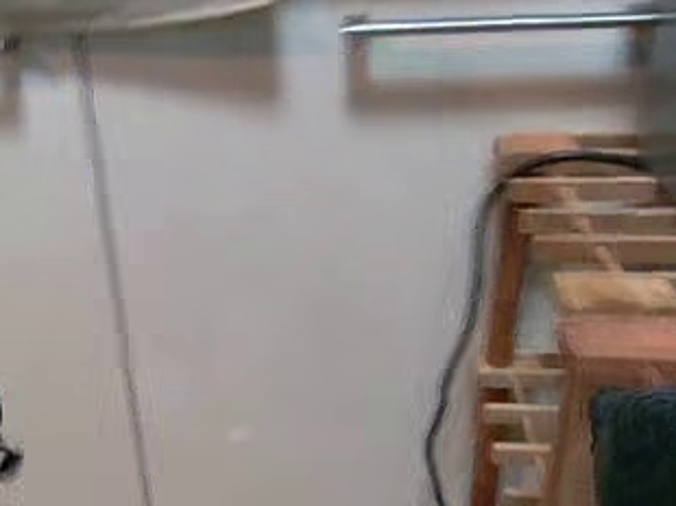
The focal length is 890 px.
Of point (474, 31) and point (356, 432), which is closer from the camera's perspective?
point (474, 31)

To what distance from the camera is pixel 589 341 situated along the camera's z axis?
0.399 m

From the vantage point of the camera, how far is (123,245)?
2.244 feet

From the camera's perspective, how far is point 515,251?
641 millimetres

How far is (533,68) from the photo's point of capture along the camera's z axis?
612 mm

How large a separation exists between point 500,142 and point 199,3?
0.731 feet

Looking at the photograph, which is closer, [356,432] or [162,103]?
[162,103]

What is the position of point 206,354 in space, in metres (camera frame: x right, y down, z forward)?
(-0.111, 0.085, 0.726)

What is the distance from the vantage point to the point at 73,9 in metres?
0.589

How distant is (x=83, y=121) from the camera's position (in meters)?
0.640

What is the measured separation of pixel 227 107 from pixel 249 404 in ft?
0.854

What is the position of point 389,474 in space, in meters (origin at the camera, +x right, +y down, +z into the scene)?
(0.044, 0.195, 0.774)

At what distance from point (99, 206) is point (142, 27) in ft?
0.485

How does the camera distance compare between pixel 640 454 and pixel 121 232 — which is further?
pixel 121 232

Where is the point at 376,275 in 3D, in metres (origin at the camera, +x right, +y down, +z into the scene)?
(0.027, 0.018, 0.685)

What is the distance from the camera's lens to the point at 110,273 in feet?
2.282

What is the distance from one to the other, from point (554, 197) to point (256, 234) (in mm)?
224

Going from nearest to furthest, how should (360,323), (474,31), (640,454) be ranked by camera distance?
1. (640,454)
2. (474,31)
3. (360,323)

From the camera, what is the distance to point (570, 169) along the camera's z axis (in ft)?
1.954

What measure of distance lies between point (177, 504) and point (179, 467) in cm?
4.6

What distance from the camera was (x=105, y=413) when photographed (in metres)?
0.760

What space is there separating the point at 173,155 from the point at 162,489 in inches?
12.99

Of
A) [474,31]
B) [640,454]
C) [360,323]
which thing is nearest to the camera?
[640,454]
